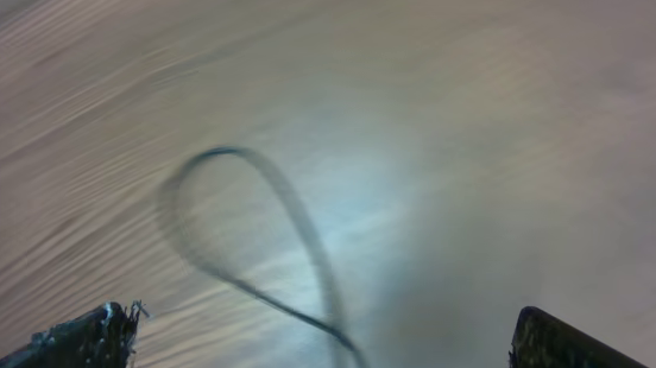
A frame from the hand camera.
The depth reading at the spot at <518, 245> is 31.4 centimeters.
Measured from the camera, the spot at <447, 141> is 33.8 centimeters away.
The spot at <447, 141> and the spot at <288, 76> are 16.1 centimeters apart.
